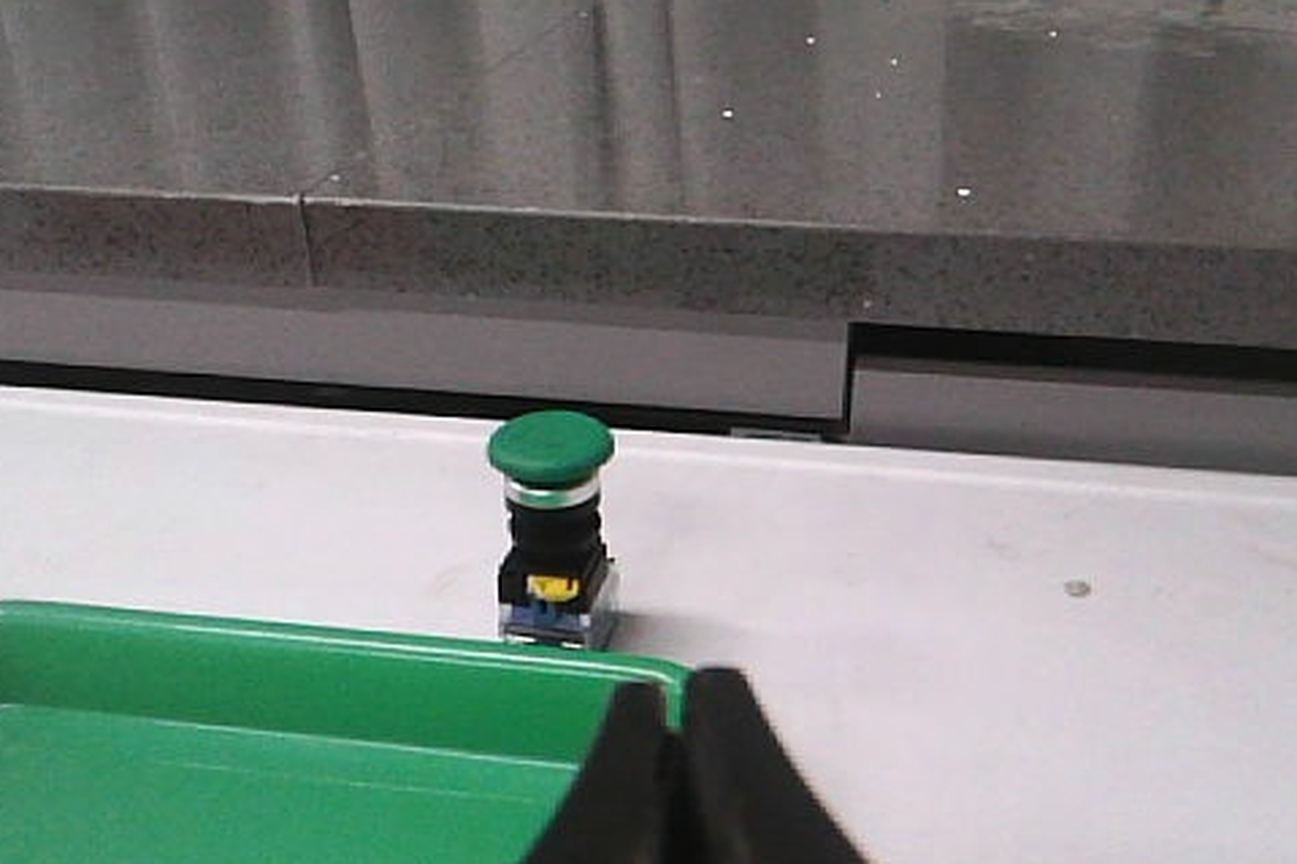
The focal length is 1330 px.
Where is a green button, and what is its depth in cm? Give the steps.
Pixel: (551, 450)
Opposite edges: (488, 448), (613, 448)
Size in pixels = 613 - 488 = 125 px
True size ~ 3.7 cm
Depth = focal length * true size / size in pixels = 1330 * 3.7 / 125 = 39.4 cm
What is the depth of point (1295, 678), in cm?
41.7
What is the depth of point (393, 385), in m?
0.593
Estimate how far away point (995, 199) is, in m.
0.533
